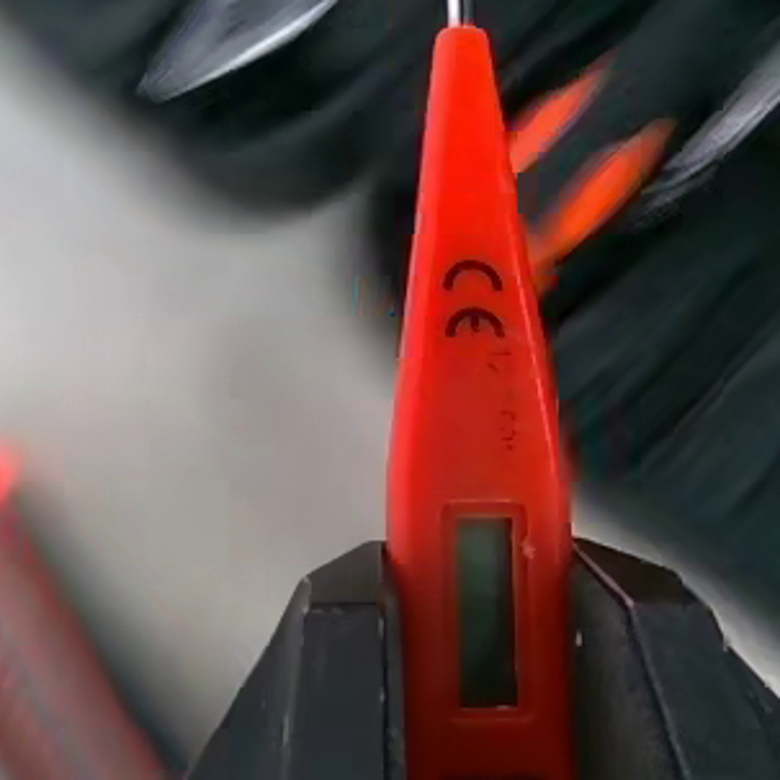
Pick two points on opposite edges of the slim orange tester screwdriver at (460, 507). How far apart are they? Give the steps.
True size ~ 1.6 cm
Edge pixels: (387, 510), (567, 504)
Size in the image = sqrt((567 - 387)**2 + (510 - 504)**2) = 180 px
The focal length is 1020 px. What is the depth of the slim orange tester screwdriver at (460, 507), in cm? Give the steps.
Distance from the camera = focal length * true size / size in the image = 1020 * 1.6 / 180 = 9.1 cm
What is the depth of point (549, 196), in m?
0.177
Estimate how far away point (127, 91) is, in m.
0.185
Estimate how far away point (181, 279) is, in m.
0.201
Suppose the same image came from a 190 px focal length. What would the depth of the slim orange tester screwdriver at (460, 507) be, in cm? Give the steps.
Distance from the camera = focal length * true size / size in the image = 190 * 1.6 / 180 = 1.7 cm
